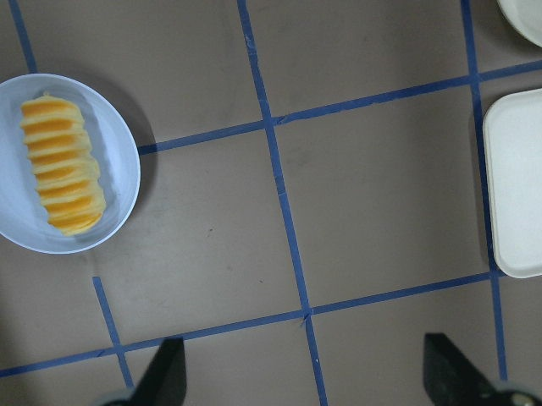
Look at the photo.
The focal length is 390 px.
measured fingertip distance to the bread at (64, 168) ... 36.0 cm
